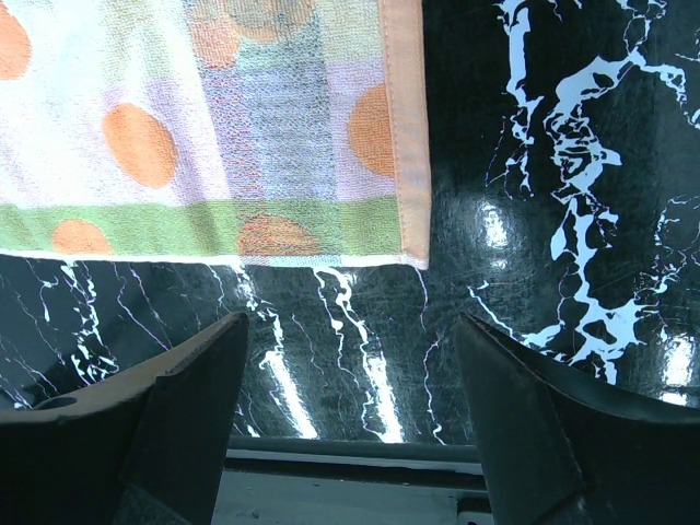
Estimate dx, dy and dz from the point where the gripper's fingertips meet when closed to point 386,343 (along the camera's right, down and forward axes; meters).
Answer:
(0.021, 0.025, 0.100)

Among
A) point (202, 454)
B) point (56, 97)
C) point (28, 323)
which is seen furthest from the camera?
point (28, 323)

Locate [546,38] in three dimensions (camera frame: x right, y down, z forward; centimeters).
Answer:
(7.1, -8.5, 15.8)

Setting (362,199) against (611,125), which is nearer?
(611,125)

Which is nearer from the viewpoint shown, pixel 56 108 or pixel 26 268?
pixel 56 108

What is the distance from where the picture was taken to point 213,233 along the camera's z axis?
24.0 centimetres

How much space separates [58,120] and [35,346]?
0.673ft

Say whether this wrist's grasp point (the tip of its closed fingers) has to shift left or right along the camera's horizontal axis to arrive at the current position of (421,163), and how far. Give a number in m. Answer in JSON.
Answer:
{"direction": "right", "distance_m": 0.032}

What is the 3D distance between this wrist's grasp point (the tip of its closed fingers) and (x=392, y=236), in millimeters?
75

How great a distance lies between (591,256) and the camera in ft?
0.64

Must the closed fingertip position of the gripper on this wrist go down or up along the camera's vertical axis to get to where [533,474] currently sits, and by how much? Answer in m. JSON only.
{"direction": "down", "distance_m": 0.022}

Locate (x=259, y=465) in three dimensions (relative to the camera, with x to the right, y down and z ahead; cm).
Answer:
(-7.7, 16.2, 34.9)

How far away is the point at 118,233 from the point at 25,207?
65 mm

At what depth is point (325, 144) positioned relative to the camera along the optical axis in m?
0.20

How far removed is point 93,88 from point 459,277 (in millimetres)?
207

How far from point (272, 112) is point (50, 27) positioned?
0.12 meters

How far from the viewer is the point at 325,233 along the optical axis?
0.22 metres

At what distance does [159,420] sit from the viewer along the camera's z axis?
8.3 centimetres

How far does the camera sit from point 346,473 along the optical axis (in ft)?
1.06

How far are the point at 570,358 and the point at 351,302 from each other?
0.394ft

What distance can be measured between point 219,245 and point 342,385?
0.12 meters

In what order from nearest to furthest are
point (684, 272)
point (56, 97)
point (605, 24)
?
point (605, 24) → point (684, 272) → point (56, 97)

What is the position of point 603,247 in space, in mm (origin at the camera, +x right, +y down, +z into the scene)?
(112, -9, 191)

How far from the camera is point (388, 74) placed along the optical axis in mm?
175

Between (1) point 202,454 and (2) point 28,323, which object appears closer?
(1) point 202,454

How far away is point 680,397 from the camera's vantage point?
22.0 cm

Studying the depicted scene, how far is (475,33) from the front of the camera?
0.533 ft
